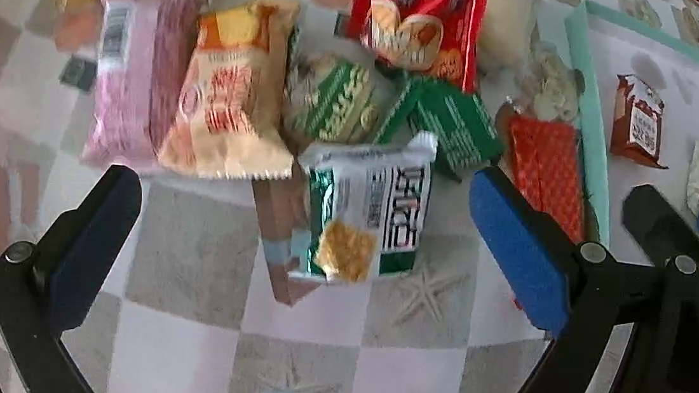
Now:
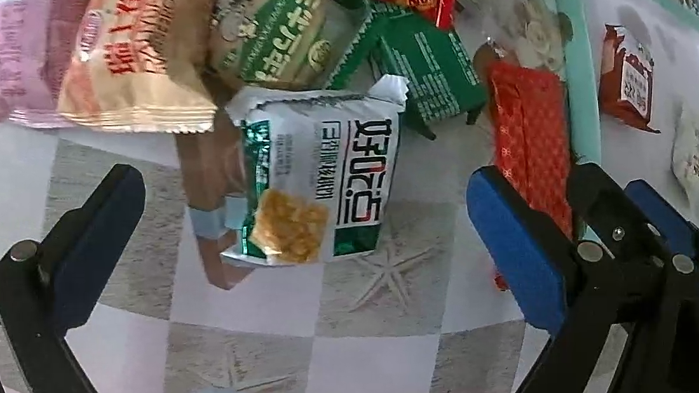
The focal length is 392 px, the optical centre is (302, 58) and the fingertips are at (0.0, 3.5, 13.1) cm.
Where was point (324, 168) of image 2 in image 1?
[373, 205]
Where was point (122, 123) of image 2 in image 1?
[215, 171]
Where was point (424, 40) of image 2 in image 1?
[452, 103]
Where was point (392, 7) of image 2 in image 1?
[426, 77]
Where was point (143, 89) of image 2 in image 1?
[236, 145]
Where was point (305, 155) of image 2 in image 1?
[359, 195]
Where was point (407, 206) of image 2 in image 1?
[439, 239]
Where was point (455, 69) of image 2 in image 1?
[478, 125]
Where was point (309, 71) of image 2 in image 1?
[361, 130]
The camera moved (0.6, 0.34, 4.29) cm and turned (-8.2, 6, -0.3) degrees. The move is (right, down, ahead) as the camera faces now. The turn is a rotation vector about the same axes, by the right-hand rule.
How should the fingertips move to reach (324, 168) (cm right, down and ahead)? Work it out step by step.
In image 1: (373, 205)
Lens distortion: too large to triangulate
Estimated depth ≈ 12.7 cm
Right of the camera = (x - centre x) * depth / focal length = (324 - 302) * 12.7 / 392 = 0.7 cm
Down from the camera = (y - centre y) * depth / focal length = (168 - 58) * 12.7 / 392 = 3.6 cm
From the fingertips = (right, down, depth) - fingertips = (0.7, 3.6, 12.7) - (0.0, 3.5, 13.1) = (0.7, 0.1, -0.4) cm
Between the fingers? yes
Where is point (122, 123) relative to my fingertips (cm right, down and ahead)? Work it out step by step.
In image 1: (215, 171)
Lens distortion: too large to triangulate
Estimated depth ≈ 12.6 cm
Right of the camera ≈ -6.3 cm
Down from the camera ≈ 2.3 cm
From the fingertips = (right, down, depth) - fingertips = (-6.3, 2.3, 12.6) - (0.0, 3.5, 13.1) = (-6.3, -1.2, -0.5) cm
Between the fingers? no
